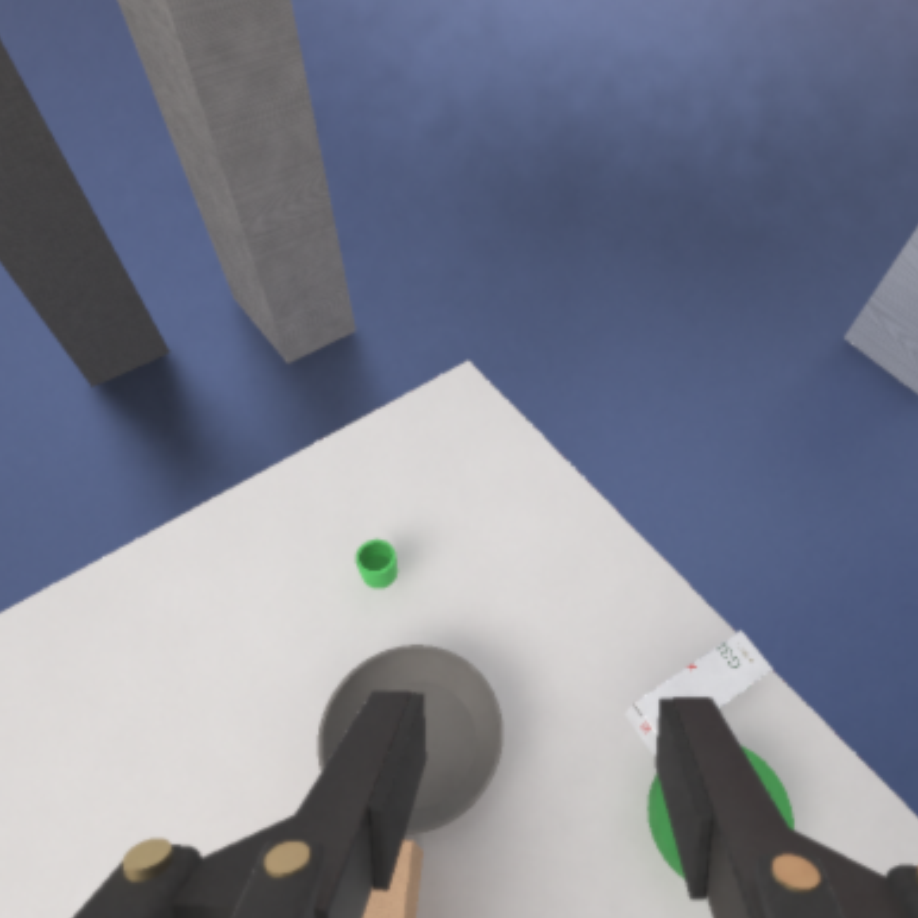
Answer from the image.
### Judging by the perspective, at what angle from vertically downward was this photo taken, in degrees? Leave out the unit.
35

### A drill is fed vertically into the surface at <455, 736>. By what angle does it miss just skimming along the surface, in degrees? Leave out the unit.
90

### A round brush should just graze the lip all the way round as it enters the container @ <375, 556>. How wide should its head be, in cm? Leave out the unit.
2.6

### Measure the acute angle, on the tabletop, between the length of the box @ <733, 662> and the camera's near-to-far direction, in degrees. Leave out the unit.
61

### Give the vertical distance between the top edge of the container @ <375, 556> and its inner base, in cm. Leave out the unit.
2.3

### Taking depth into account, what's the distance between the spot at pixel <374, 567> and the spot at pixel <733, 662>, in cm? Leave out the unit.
29.8

